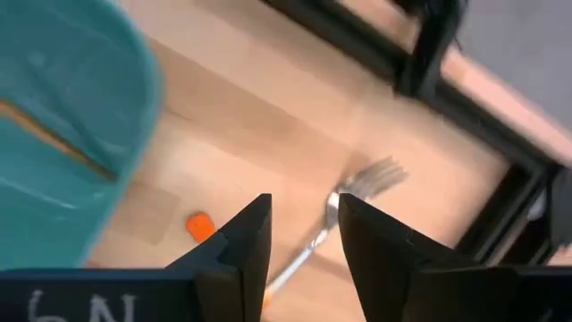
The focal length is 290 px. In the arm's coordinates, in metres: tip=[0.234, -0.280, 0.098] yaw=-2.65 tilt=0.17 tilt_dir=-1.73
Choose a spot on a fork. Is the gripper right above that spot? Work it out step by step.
Fork: pixel (384, 173)
Going straight down, the gripper lands at: (284, 152)
Gap right in the picture ≈ 0.080 m
Gap up in the picture ≈ -0.020 m
Picture right, in the arm's axes = (cos(yaw), sin(yaw)) = (cos(-2.65), sin(-2.65)) = (-0.882, -0.472)
Picture up, in the arm's axes = (-sin(yaw), cos(yaw)) = (0.472, -0.882)
Move = gap right × picture right + gap up × picture up = 0.080 × (-0.882, -0.472) + (-0.020) × (0.472, -0.882) = (-0.080, -0.020) m
New position = tip + move = (0.234, -0.280) + (-0.080, -0.020) = (0.154, -0.300) m
Distance to move = √((-0.080)² + (-0.020)²) = 0.082 m
Lined up (within 0.02 m)? 0.082 ≥ 0.02, so no
